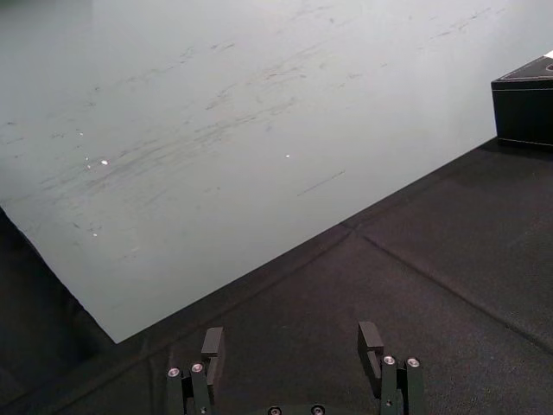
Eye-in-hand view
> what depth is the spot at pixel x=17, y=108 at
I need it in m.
Roughly 0.574 m.
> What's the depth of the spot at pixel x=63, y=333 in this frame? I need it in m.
Maybe 0.611 m.
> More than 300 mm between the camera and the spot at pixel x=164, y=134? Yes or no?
yes
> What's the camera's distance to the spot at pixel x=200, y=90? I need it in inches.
24.0 in.
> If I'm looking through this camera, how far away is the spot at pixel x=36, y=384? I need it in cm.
That's 56.2 cm.
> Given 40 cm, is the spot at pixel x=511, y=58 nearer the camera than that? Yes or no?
no
